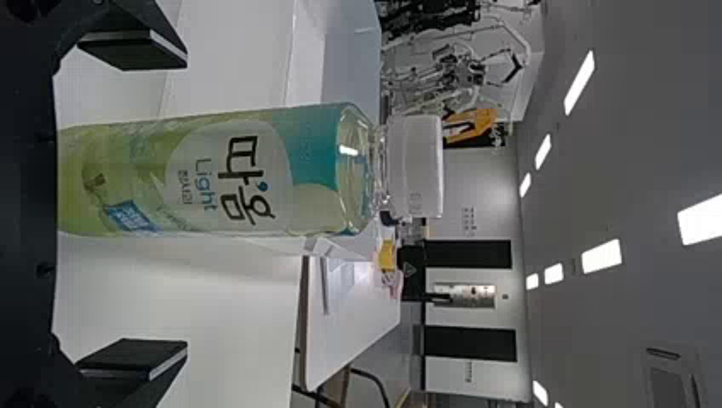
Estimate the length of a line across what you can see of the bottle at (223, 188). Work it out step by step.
True span: about 4.7 cm
Edge pixels: (223, 114), (223, 233)
Apparent span = 233 - 114 = 119 px
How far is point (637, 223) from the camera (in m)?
3.409
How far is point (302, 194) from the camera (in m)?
0.131
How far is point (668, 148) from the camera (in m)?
3.001
